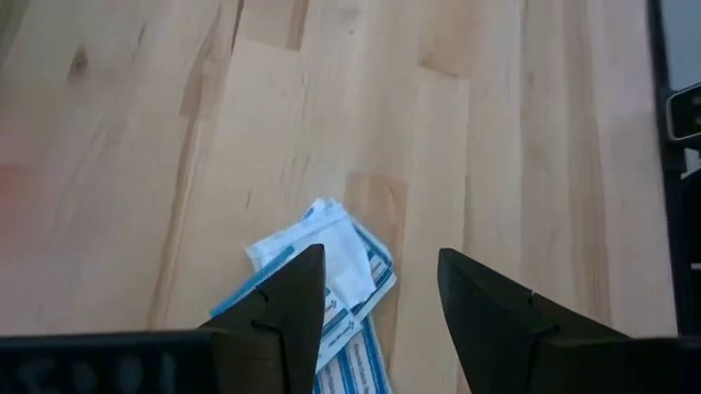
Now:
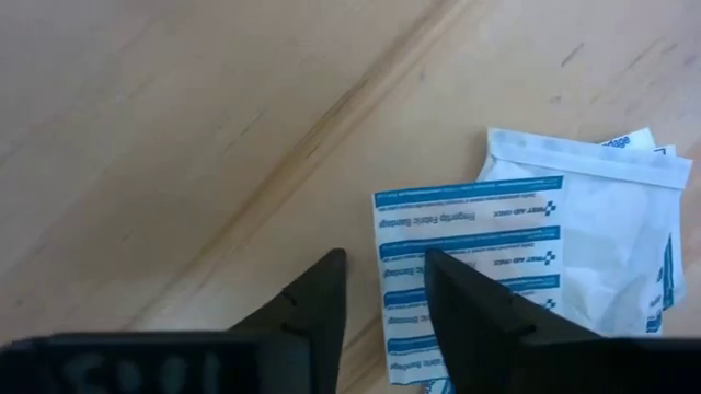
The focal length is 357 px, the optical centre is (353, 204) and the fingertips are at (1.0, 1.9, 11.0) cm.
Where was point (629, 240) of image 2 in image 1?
[343, 249]
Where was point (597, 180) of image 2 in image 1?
[310, 235]
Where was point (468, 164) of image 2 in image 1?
[245, 267]
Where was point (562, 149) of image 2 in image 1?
[283, 235]
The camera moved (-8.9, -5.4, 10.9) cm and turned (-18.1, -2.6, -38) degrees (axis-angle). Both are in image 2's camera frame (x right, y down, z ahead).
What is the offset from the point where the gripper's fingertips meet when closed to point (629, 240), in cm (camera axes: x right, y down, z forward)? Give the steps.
Same point in image 1: (343, 249)
Lens distortion: small
Corrected for the turn = (343, 249) rotated by (18.1, 2.6, 38) degrees = (369, 133)
Parallax in x = 369 - 629 = -260 px
Pixels from centre = 369 - 353 = 16 px
Depth = (focal length × move right - pixels from centre × move ahead) / parallax = (357 × (-8.9) - 16 × 10.9) / (-260) = (-3177.3 - 174.4) / (-260) = -3351.7 / (-260) = 12.9 cm
Right of the camera = (x - centre x) × depth / focal length = (629 - 353) × 12.9 / 357 = 10.0 cm
Down from the camera = (y - centre y) × depth / focal length = (240 - 204) × 12.9 / 357 = 1.3 cm
From the fingertips = (right, down, depth) - fingertips = (10.0, 1.3, 12.9) - (1.0, 1.9, 11.0) = (9.0, -0.6, 1.9) cm
Between the fingers? no
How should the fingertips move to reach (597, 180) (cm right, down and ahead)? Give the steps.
Same point in image 1: (310, 235)
Lens distortion: small
Corrected for the turn = (310, 235) rotated by (18.1, 2.6, 38) degrees = (351, 100)
Parallax in x = 351 - 597 = -246 px
Pixels from centre = 351 - 353 = -2 px
Depth = (focal length × move right - pixels from centre × move ahead) / parallax = (357 × (-8.9) - (-2) × 10.9) / (-246) = (-3177.3 - (-21.8)) / (-246) = -3155.5 / (-246) = 12.8 cm
Right of the camera ≈ 8.9 cm
Down from the camera ≈ -0.9 cm
From the fingertips = (right, down, depth) - fingertips = (8.9, -0.9, 12.8) - (1.0, 1.9, 11.0) = (7.9, -2.8, 1.8) cm
Between the fingers? no
